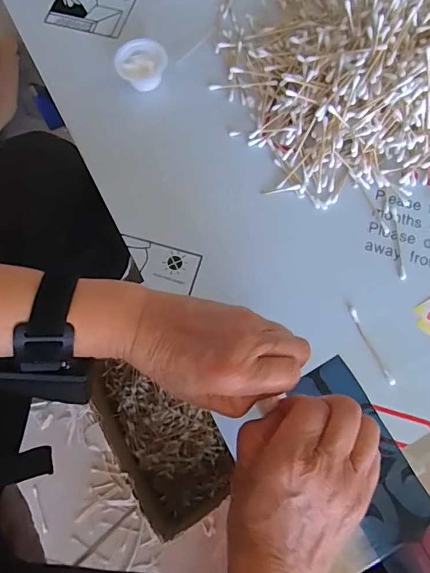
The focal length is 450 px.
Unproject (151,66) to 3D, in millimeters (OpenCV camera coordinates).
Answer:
(-67, -234, 468)

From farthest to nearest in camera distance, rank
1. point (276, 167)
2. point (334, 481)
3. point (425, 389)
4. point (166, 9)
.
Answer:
point (166, 9)
point (276, 167)
point (425, 389)
point (334, 481)

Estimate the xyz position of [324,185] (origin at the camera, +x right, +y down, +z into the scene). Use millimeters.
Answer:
(109, -101, 445)

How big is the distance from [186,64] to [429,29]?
0.24 meters

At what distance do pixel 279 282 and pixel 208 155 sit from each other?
0.15 meters

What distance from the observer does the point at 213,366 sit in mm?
280

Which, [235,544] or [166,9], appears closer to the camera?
[235,544]

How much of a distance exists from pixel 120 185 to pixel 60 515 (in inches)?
24.06

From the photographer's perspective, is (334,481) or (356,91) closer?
(334,481)

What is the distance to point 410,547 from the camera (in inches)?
14.50

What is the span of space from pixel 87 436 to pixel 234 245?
54.7cm

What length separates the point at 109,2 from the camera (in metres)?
0.51

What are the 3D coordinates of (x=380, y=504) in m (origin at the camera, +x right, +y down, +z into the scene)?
(0.133, 0.174, 0.377)

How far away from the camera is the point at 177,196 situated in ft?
1.47

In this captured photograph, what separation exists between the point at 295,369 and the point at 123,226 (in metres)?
0.23

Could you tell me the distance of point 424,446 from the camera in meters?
0.39

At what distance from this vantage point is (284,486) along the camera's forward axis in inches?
10.32

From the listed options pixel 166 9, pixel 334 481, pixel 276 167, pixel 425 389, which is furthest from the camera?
pixel 166 9

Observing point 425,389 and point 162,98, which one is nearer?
point 425,389

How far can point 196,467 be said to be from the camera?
76.8cm

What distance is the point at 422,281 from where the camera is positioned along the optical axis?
42.4cm

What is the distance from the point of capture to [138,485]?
2.508 feet

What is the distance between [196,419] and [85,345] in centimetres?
50.8
